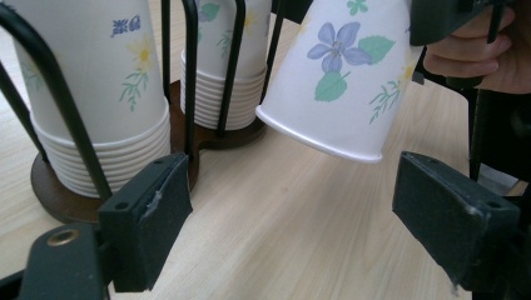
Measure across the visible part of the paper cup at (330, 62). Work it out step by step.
True size: about 5.4 cm
Edge pixels: (291, 48), (403, 89)
Size in the image = sqrt((403 - 291)^2 + (89 - 48)^2) = 119 px
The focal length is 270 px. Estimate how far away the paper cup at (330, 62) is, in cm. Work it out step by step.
Depth = focal length * true size / size in the image = 270 * 5.4 / 119 = 12.3 cm
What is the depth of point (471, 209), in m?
0.063
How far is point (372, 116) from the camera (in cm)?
11.9
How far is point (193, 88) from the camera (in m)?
0.170
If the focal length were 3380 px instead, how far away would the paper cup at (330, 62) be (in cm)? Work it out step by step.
Depth = focal length * true size / size in the image = 3380 * 5.4 / 119 = 153.4 cm
